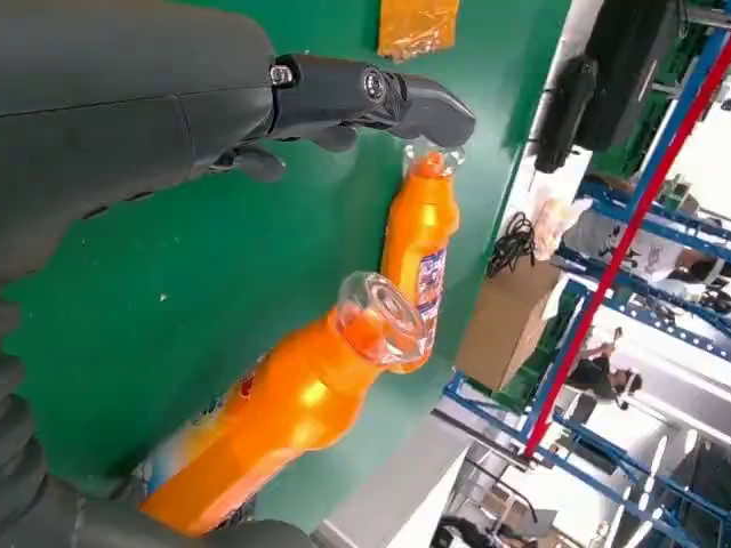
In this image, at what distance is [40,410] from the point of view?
279 mm

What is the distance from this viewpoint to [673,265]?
216.7 centimetres

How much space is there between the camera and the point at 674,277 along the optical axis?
2265 millimetres

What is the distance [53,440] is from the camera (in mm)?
295

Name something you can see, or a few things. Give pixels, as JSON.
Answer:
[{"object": "bottle", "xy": [318, 394]}]
